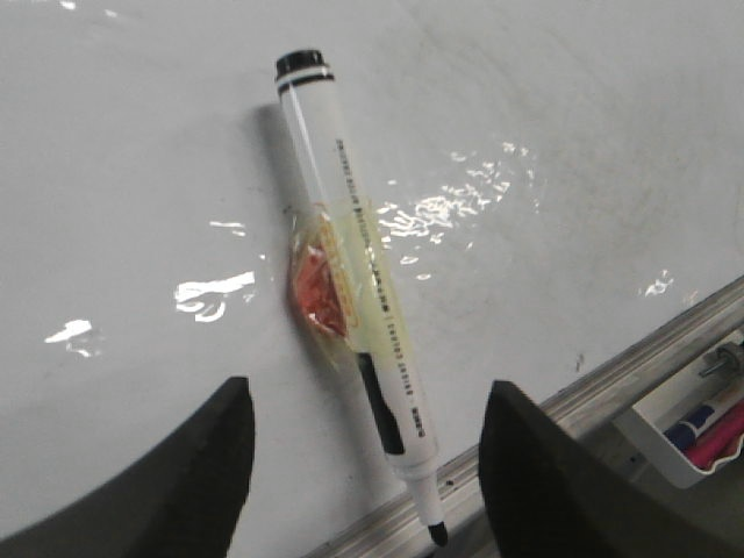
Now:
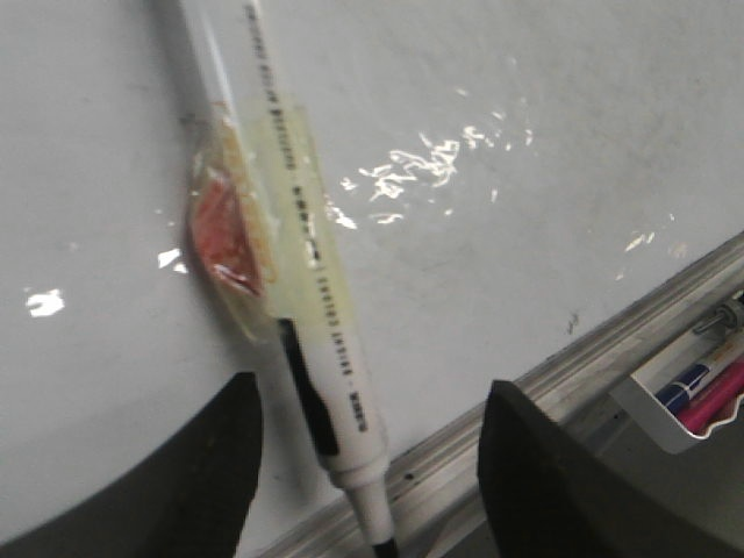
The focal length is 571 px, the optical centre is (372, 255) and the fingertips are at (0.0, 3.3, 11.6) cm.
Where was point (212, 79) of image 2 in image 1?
[313, 188]
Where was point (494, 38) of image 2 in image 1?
[505, 136]
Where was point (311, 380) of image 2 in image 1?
[384, 398]
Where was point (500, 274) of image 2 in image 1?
[517, 321]
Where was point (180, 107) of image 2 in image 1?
[282, 201]
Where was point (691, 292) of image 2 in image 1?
[681, 337]
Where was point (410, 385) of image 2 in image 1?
[450, 409]
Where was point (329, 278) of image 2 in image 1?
[395, 324]
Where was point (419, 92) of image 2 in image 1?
[448, 180]
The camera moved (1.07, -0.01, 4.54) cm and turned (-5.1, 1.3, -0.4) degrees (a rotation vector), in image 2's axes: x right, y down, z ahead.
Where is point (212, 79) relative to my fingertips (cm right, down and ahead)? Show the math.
In image 1: (313, 188)
Lens distortion: small
Corrected for the turn = (313, 188) rotated by (5.1, -1.3, 0.4) degrees = (300, 135)
Disparity in x = 300 − 212 = 88 px
Pixels from centre = 300 − 372 = -72 px
Depth = (focal length × move right − pixels from centre × move ahead) / disparity = (571 × 1.07 − (-72) × 4.54) / 88 = (610.97 − (-326.88)) / 88 = 937.85 / 88 = 10.7 cm
Right of the camera = (x − centre x) × depth / focal length = (212 − 372) × 10.7 / 571 = -3.0 cm
Down from the camera = (y − centre y) × depth / focal length = (79 − 255) × 10.7 / 571 = -3.3 cm
Offset = (right, down, depth) − fingertips = (-3.0, -3.3, 10.7) − (0.0, 3.3, 11.6) = (-3.0, -6.6, -0.9) cm
Between the fingers? no
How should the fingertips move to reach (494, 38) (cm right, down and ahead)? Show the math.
In image 1: (505, 136)
Lens distortion: small
Corrected for the turn = (505, 136) rotated by (5.1, -1.3, 0.4) degrees = (495, 83)
Disparity in y = 83 − 38 = 45 px
Pixels from centre = 83 − 255 = -172 px
Depth = (focal length × move down − pixels from centre × move ahead) / disparity = (571 × (-0.01) − (-172) × 4.54) / 45 = (-5.71 − (-780.88)) / 45 = 775.17 / 45 = 17.2 cm
Right of the camera = (x − centre x) × depth / focal length = (494 − 372) × 17.2 / 571 = 3.7 cm
Down from the camera = (y − centre y) × depth / focal length = (38 − 255) × 17.2 / 571 = -6.5 cm
Offset = (right, down, depth) − fingertips = (3.7, -6.5, 17.2) − (0.0, 3.3, 11.6) = (3.7, -9.8, 5.6) cm
Between the fingers? no
